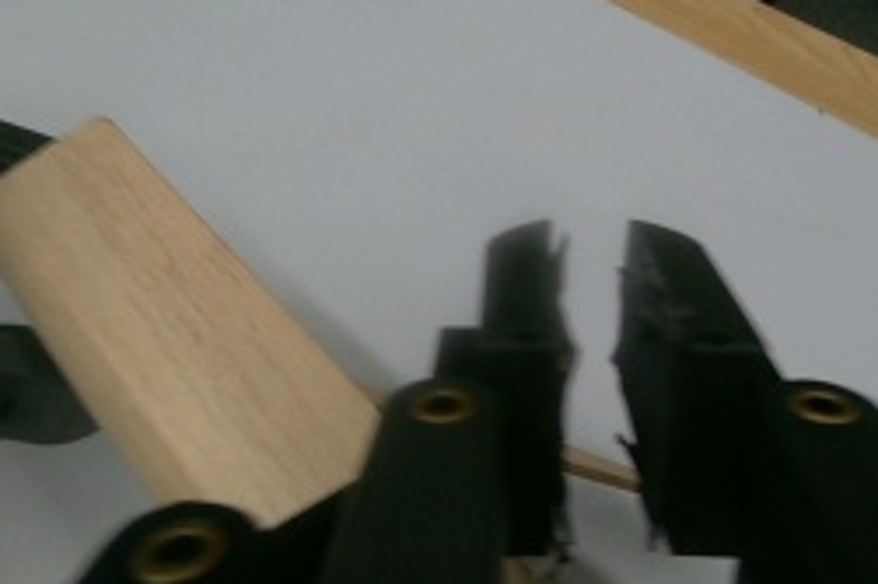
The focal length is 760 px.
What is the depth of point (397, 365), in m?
0.246
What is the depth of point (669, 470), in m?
0.078
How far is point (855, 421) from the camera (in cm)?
6.7
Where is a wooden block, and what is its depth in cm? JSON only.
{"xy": [232, 414], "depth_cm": 9.1}
